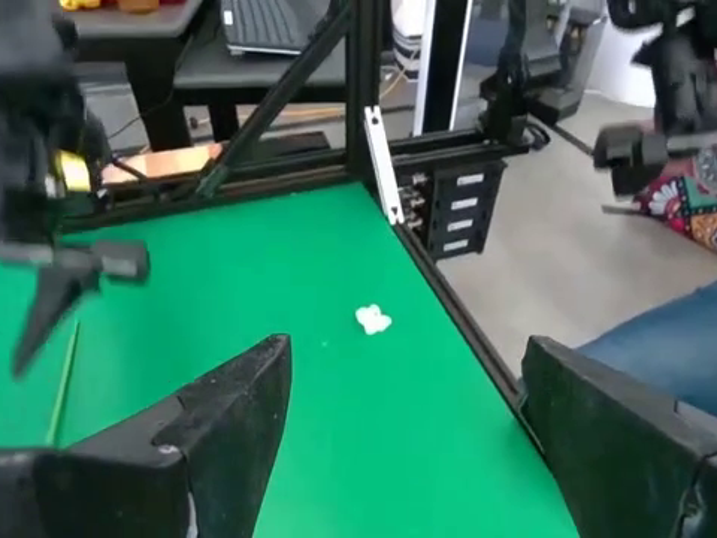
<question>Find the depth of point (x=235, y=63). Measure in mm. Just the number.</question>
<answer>851</answer>
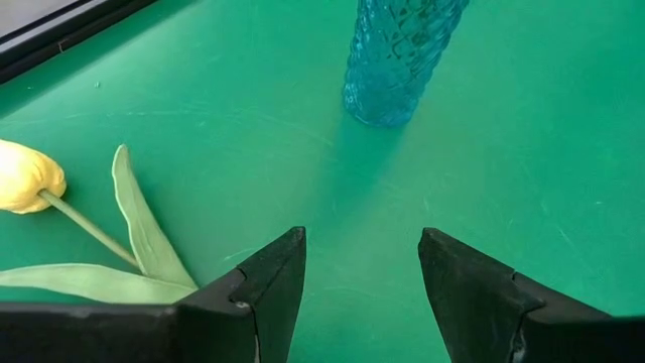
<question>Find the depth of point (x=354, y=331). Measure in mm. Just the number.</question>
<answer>166</answer>
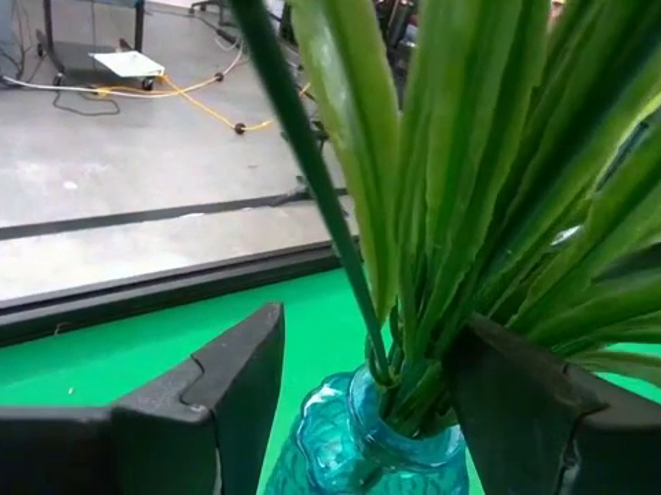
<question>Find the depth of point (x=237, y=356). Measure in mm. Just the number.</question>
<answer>76</answer>
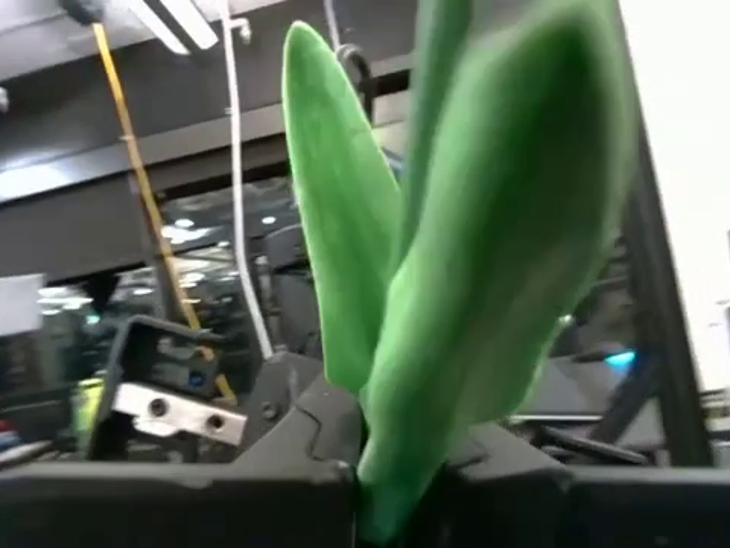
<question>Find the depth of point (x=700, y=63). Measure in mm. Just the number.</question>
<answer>2976</answer>
